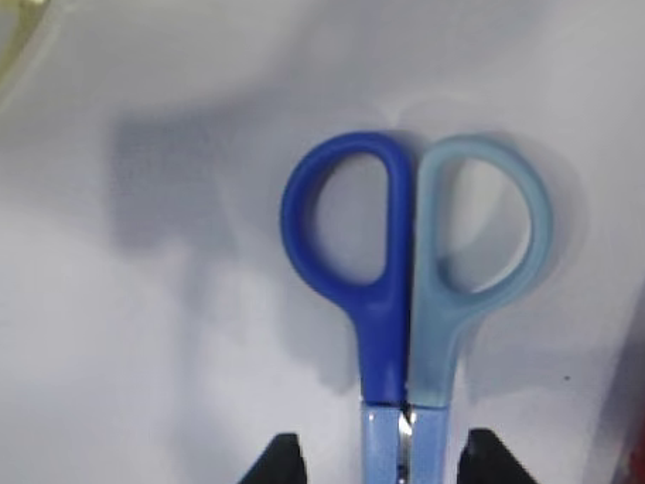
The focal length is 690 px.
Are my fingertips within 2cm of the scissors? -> no
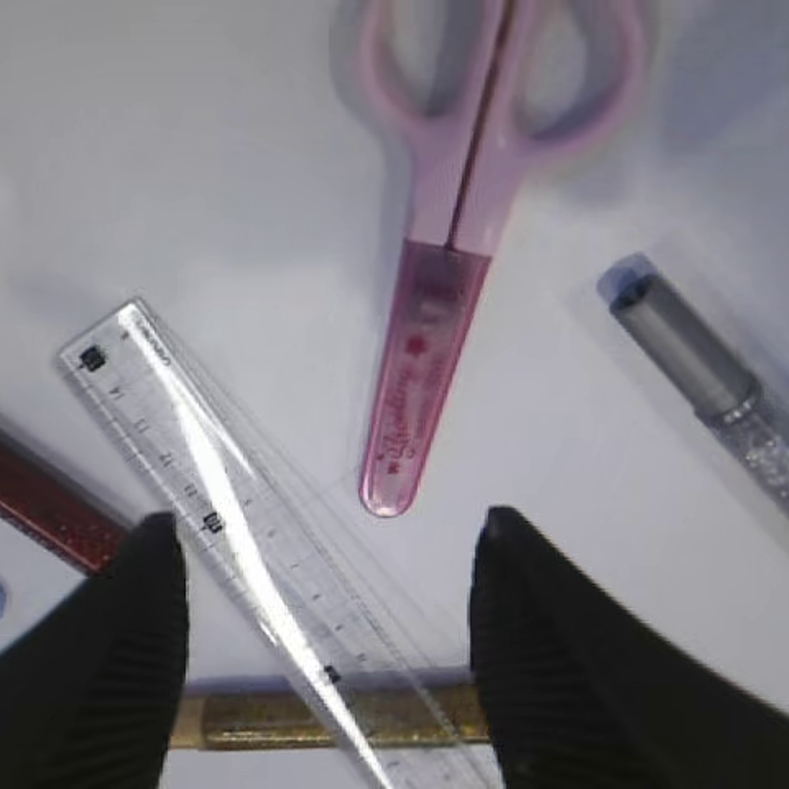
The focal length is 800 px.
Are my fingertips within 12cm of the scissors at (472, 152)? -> yes
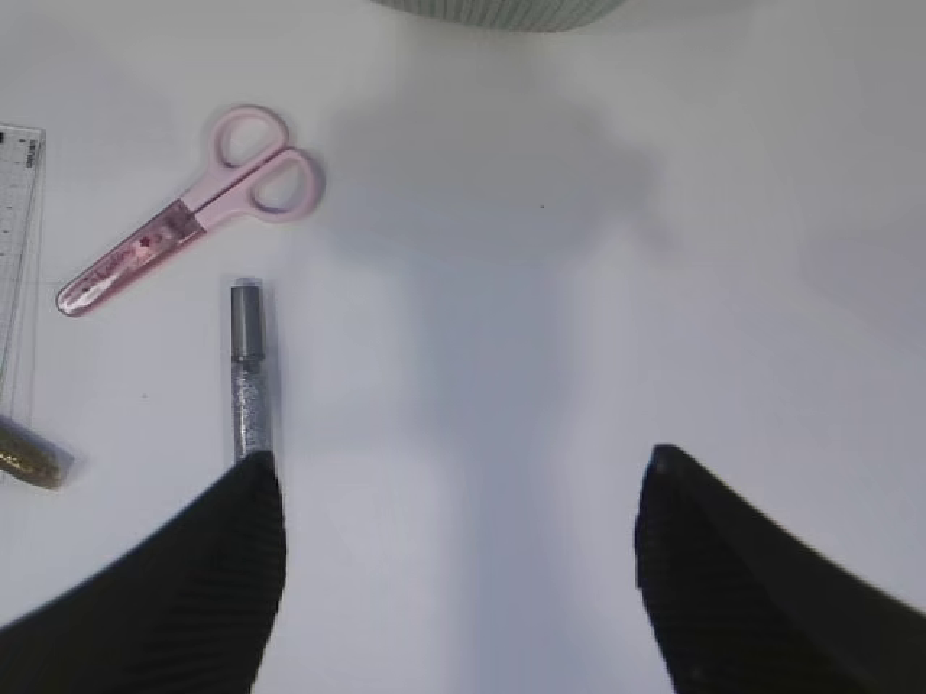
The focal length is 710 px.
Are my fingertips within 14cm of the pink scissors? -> no
